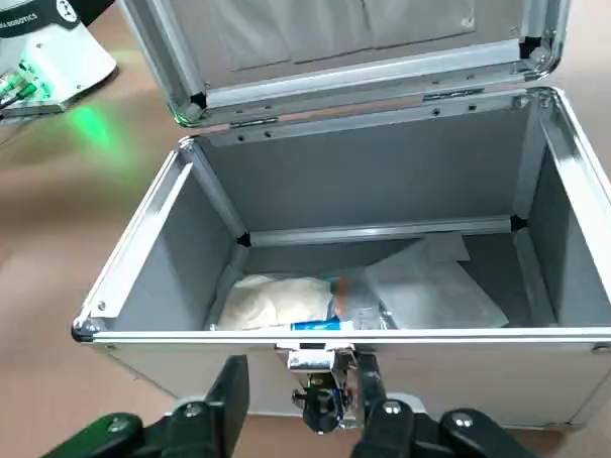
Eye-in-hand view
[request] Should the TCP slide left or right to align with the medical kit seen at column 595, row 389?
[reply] right
